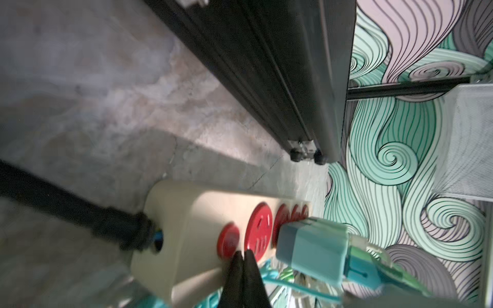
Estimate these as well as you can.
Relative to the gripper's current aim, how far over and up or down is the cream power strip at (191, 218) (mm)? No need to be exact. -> 20 left / 37 up
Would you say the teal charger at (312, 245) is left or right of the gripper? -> right
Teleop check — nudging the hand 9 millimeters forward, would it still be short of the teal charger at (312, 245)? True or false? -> True.
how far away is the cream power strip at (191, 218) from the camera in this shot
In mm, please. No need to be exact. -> 68
